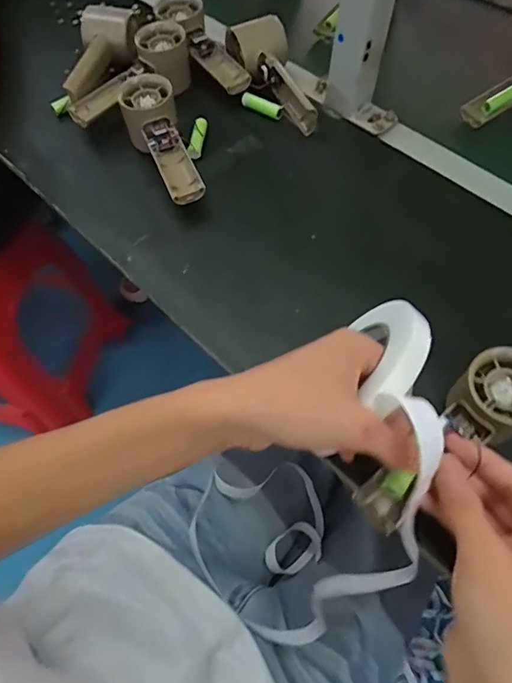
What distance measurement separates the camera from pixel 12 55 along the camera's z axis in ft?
2.037

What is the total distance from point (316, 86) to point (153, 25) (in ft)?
0.639

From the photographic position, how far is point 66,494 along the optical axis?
0.935 ft

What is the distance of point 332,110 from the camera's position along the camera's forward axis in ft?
1.785

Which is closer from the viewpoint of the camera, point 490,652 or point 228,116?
point 490,652

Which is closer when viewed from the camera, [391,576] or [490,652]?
[490,652]

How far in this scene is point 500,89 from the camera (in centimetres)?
53.8

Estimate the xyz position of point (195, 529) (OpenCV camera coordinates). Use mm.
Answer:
(-62, 192, 473)

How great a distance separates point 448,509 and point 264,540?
29.1 centimetres

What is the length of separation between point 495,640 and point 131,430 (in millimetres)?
215

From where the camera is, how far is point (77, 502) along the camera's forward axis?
0.949 ft

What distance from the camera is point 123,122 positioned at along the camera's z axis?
0.515 m

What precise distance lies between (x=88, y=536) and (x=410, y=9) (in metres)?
0.776

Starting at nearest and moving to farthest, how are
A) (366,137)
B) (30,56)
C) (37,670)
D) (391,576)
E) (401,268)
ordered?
(37,670) → (391,576) → (401,268) → (366,137) → (30,56)

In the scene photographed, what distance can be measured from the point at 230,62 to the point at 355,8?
0.154 m

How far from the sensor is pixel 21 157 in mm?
582

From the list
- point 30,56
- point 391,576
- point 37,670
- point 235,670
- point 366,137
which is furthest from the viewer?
point 30,56

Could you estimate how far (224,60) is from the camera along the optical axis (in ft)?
1.812

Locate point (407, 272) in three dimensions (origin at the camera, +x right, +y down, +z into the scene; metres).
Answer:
(0.145, -0.065, 0.462)

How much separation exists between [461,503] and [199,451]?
0.508 ft

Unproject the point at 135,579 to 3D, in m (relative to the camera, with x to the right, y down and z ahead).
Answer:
(-0.107, 0.213, 0.410)

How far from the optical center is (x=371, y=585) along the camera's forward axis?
0.318 m

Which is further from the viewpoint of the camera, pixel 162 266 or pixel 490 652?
pixel 162 266
